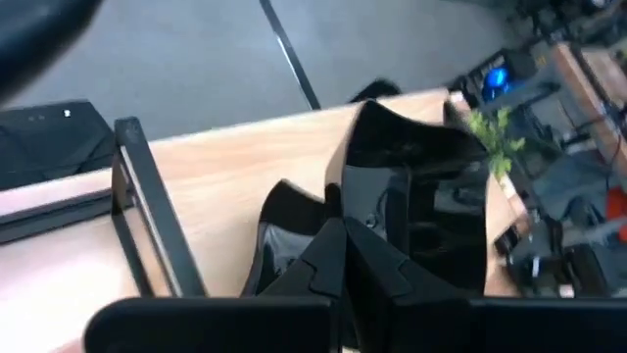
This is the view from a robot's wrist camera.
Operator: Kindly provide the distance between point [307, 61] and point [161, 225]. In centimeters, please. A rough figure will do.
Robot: 173cm
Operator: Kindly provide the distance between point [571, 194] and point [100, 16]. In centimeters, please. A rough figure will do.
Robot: 261cm
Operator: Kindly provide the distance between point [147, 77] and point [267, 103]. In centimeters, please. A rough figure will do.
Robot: 51cm
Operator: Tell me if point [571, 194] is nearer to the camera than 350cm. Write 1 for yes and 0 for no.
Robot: 1
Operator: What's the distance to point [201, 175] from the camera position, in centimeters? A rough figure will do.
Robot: 21cm
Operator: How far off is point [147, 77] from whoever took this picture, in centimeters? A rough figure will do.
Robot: 123cm
